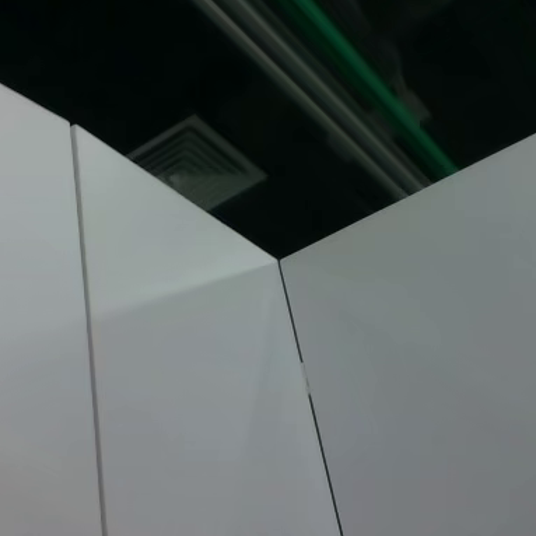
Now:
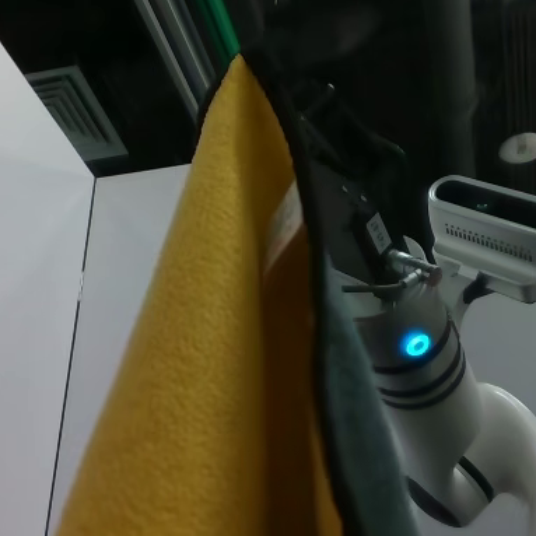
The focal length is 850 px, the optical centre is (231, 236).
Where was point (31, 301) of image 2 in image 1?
[271, 421]
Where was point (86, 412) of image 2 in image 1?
[362, 513]
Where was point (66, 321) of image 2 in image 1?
[307, 422]
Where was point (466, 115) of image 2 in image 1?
out of view
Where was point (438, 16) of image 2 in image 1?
out of view
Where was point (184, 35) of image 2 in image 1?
[286, 49]
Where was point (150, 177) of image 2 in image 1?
[332, 242]
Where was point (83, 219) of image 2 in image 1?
[283, 308]
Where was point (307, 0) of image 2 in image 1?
out of view
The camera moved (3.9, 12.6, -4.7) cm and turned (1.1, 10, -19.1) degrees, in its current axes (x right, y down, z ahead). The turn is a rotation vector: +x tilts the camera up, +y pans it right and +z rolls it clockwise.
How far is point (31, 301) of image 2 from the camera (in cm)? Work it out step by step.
In image 1: (271, 421)
Lens distortion: small
Corrected for the turn = (271, 421) rotated by (-1.1, -10, 19.1) degrees = (58, 419)
Disparity in y = 419 − 301 = 118 px
Pixels from centre = 419 − 236 = 183 px
Depth = (focal length × move down − pixels from centre × move ahead) / disparity = (850 × 12.6 − 183 × (-4.7)) / 118 = (10710 − (-860.1)) / 118 = 11570.1 / 118 = 98.1 cm
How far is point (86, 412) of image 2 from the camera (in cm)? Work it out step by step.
In image 1: (362, 513)
Lens distortion: small
Corrected for the turn = (362, 513) rotated by (-1.1, -10, 19.1) degrees = (115, 534)
Disparity in y = 534 − 412 = 122 px
Pixels from centre = 534 − 236 = 298 px
Depth = (focal length × move down − pixels from centre × move ahead) / disparity = (850 × 12.6 − 298 × (-4.7)) / 122 = (10710 − (-1400.6)) / 122 = 12110.6 / 122 = 99.3 cm
